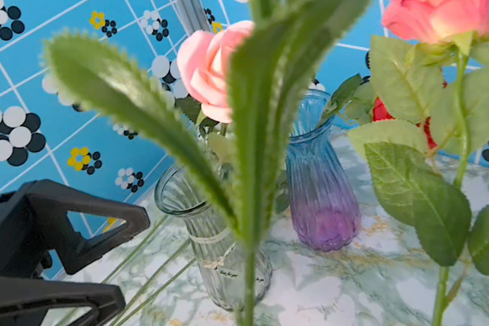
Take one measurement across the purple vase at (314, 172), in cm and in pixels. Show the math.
Real span ~ 7.6 cm
Opposite edges: (288, 179), (341, 165)
Apparent span = sqrt((341 - 288)**2 + (179 - 165)**2) = 55 px
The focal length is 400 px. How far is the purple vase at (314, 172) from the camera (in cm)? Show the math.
Depth = focal length * real span / apparent span = 400 * 7.6 / 55 = 55.3 cm
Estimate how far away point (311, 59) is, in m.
0.080
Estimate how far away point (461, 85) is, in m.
0.225
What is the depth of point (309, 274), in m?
0.597
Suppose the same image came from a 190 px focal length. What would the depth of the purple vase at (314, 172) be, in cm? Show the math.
Depth = focal length * real span / apparent span = 190 * 7.6 / 55 = 26.3 cm
